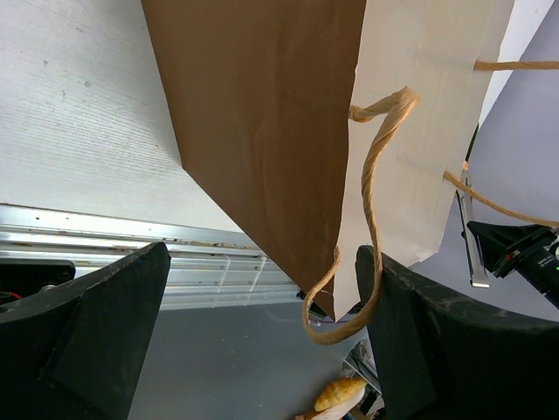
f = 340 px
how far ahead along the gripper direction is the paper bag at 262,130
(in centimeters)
9.2
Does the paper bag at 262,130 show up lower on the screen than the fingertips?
no
